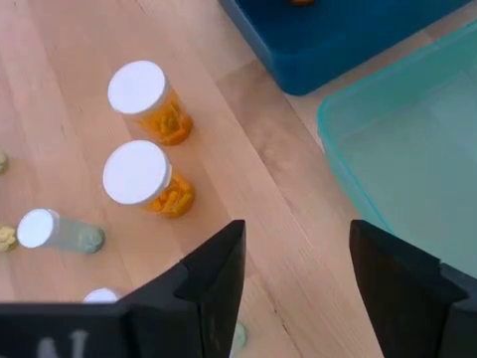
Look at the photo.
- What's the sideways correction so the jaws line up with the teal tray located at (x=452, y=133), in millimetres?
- 136 mm to the right
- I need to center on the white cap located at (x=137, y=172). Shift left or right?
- left
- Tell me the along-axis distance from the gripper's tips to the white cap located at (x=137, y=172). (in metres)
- about 0.096 m
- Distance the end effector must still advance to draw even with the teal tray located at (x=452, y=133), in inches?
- about 6.0 in
